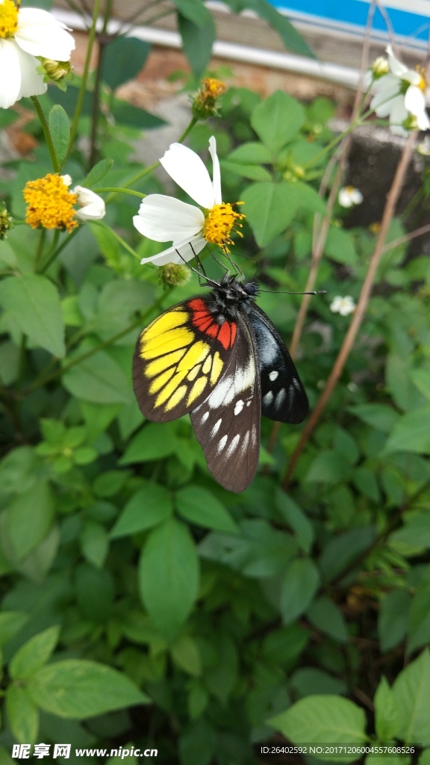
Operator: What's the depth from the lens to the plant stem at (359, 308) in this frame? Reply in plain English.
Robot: 24.1 centimeters from the camera.
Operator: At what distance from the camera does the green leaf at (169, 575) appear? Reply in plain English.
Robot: Depth: 20.6 centimeters.
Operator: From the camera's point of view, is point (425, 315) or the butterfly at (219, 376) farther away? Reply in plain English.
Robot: Point (425, 315) is deeper.
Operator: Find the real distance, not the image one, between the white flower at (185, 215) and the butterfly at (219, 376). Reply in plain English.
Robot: I'd say 3.7 centimeters.
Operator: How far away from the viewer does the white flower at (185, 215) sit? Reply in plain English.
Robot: It's 14.3 centimeters away.
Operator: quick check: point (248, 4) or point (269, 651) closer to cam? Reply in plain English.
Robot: Point (248, 4) is in front.
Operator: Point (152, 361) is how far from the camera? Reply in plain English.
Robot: I'd say 15.2 centimeters.
